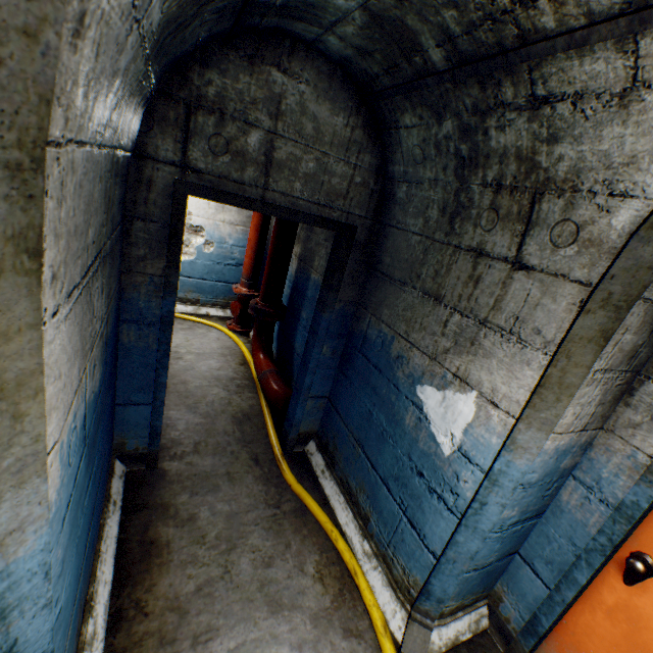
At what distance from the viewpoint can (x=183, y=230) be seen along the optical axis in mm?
1981

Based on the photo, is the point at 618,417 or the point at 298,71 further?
the point at 298,71

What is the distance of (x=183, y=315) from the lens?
5.27 meters

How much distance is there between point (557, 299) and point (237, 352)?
13.4 feet

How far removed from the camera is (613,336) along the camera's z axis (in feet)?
4.38

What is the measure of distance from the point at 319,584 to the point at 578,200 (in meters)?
2.59

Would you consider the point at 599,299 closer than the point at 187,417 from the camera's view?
Yes

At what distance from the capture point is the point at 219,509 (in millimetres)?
2459

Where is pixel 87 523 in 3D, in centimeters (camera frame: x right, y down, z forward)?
(-103, 85, 141)

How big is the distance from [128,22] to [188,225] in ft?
15.5

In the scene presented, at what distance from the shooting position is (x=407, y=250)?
226 centimetres

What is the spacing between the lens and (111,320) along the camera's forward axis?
64.9 inches

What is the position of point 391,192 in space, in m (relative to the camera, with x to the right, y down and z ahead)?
(0.47, -0.98, 2.38)

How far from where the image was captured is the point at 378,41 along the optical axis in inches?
61.6

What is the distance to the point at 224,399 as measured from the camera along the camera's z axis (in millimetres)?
3684

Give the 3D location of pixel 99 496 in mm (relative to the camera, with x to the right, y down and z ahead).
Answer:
(-1241, 929, 1785)

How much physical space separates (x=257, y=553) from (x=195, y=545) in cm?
42

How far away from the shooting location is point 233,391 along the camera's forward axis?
3.87 m

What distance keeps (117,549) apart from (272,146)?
269 cm

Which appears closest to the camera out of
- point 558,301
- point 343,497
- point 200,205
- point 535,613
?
point 558,301

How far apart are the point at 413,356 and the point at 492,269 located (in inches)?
28.7

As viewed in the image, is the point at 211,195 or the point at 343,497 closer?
the point at 211,195

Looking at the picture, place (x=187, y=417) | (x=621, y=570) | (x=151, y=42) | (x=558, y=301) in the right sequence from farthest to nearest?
(x=187, y=417) → (x=621, y=570) → (x=558, y=301) → (x=151, y=42)
